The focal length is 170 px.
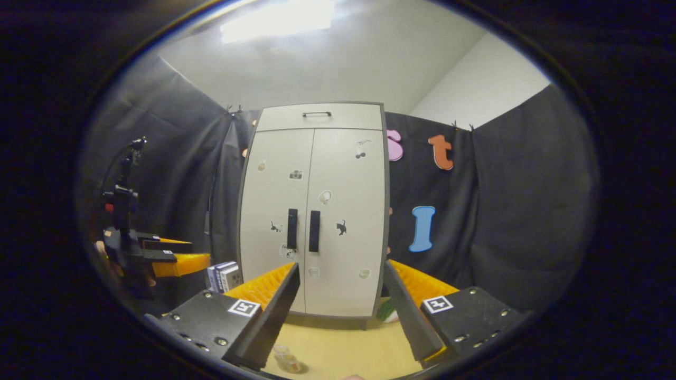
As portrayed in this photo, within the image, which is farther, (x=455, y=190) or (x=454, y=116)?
(x=454, y=116)

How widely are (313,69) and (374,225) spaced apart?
2.32m

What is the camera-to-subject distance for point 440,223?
93.0 centimetres

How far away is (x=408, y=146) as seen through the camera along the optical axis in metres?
1.00

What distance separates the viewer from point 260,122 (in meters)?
0.64

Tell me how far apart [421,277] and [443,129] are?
1.35 meters

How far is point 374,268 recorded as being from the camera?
52.0cm

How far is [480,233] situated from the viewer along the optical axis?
826 millimetres

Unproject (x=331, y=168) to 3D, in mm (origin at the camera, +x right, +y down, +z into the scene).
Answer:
(-26, -105, 591)

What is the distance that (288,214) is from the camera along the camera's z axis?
566 millimetres

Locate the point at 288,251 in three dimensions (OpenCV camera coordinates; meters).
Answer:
(-0.177, 0.227, 0.542)

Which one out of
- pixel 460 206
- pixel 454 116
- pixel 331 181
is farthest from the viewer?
pixel 454 116

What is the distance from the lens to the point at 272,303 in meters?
0.08

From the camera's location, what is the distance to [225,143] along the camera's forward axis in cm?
97.2

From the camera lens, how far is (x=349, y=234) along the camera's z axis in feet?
1.79

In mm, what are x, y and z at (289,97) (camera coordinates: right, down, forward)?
(-786, -1753, 2222)

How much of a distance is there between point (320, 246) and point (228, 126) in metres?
1.20

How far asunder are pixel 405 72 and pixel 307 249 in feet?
8.46

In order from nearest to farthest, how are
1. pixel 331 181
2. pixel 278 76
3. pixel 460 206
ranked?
pixel 331 181 < pixel 460 206 < pixel 278 76

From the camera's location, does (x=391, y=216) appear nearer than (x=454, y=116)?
Yes

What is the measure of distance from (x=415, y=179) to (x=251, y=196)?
89.6 cm

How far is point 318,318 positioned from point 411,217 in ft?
2.60
